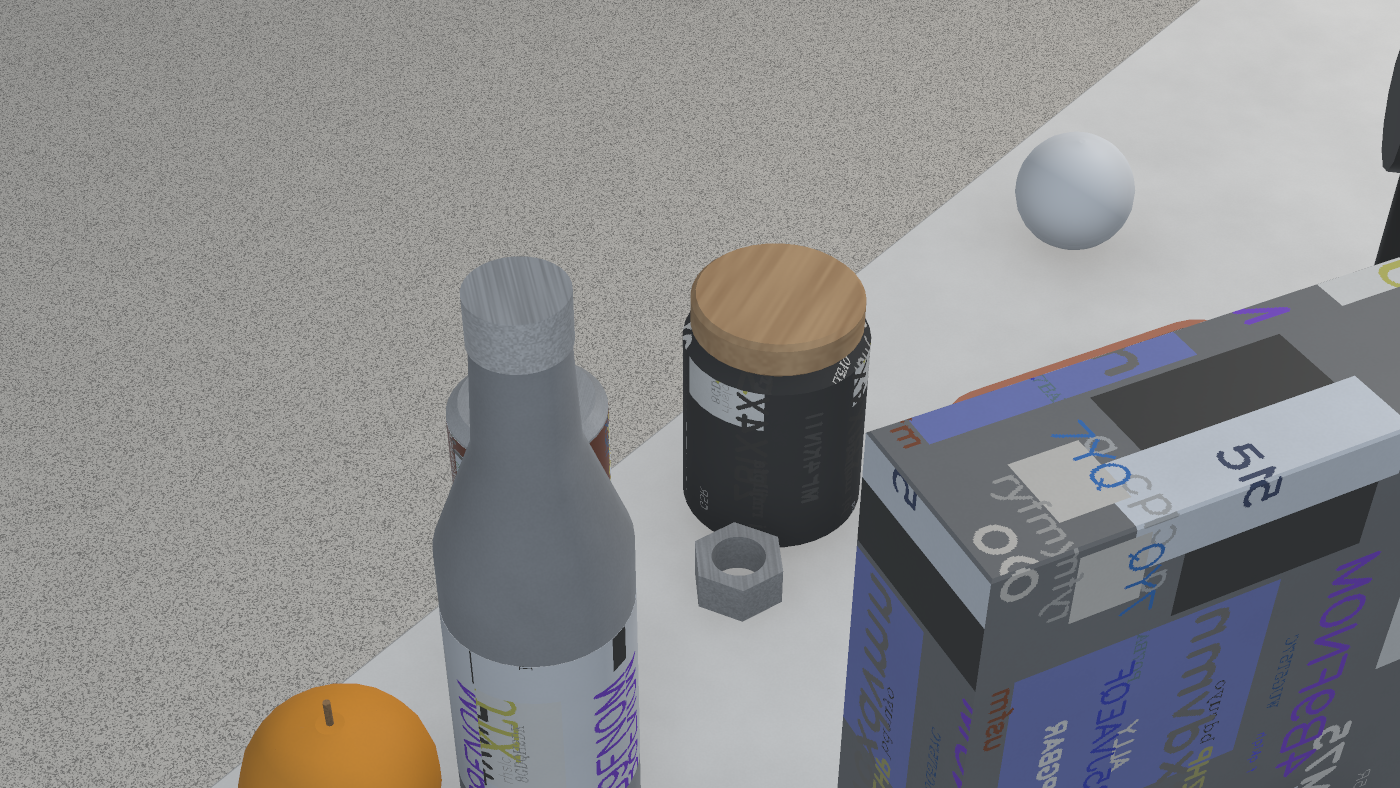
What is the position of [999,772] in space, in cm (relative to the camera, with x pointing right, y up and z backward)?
(7.7, -9.8, -50.7)

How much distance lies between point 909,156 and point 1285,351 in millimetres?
1575

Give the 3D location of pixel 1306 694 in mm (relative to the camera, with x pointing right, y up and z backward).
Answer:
(172, -85, -557)

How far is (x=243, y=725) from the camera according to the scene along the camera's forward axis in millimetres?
1482

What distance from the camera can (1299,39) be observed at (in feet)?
3.528

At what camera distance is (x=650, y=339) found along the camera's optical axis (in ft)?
6.028

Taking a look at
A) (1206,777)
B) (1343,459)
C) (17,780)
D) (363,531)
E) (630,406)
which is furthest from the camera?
(630,406)

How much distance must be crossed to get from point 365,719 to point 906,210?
1434 mm

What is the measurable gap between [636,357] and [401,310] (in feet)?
0.774

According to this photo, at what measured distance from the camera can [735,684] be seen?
72.0 centimetres

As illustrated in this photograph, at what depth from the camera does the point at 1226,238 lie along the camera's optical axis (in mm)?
934

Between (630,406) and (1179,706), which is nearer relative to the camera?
(1179,706)

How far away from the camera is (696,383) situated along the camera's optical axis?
0.734 meters

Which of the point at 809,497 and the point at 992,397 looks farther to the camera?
the point at 809,497

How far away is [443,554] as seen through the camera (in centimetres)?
56.9

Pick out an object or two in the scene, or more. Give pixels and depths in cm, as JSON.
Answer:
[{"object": "nut", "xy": [738, 554], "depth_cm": 76.1}, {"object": "ball", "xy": [1075, 190], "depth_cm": 88.8}]

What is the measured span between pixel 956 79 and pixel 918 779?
5.710ft

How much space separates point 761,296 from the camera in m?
0.727
